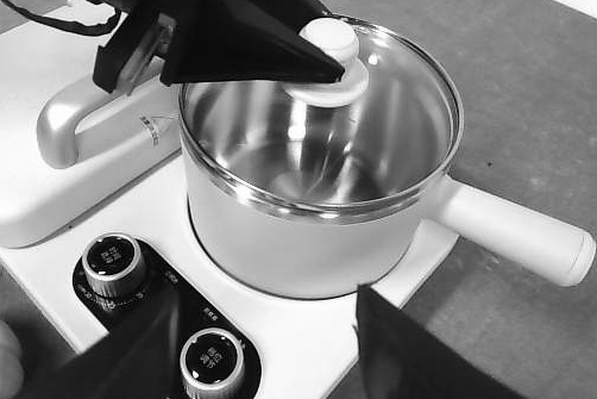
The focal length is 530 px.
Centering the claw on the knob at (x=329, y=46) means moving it 32 mm to the right and 36 mm up.
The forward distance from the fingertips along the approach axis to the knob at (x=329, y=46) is 168 mm.
